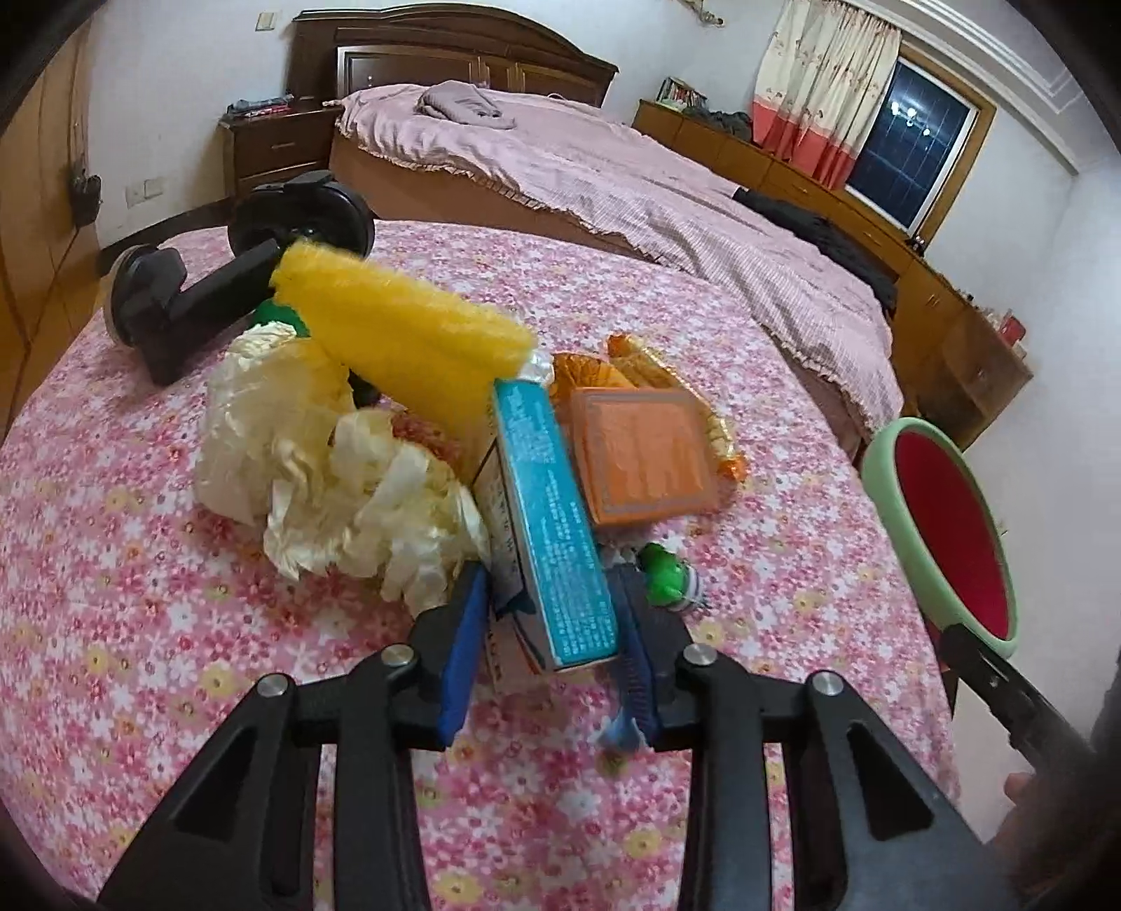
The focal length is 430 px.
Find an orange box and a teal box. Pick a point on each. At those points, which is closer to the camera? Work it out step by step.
Orange box: at (640, 444), depth ≈ 13.6 cm
Teal box: at (546, 574), depth ≈ 9.2 cm
Comparison: 9.2 < 13.6
Closer: teal box
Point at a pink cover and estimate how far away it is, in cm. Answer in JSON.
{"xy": [815, 327], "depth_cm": 61.0}
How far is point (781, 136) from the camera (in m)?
2.080
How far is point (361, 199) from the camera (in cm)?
20.3
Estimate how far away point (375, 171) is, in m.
1.050
